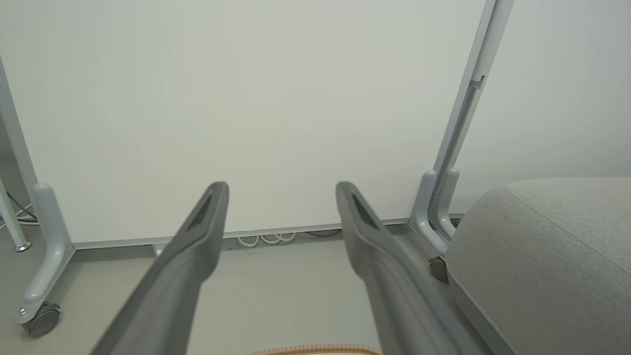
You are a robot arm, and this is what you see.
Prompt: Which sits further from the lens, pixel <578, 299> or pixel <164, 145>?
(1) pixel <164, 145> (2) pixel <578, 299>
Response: (1)

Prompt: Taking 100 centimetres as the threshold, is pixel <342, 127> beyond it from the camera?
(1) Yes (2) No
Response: (2)

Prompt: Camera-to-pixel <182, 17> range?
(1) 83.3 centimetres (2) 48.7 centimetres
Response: (2)

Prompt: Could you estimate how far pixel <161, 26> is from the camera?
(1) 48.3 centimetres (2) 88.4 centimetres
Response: (1)

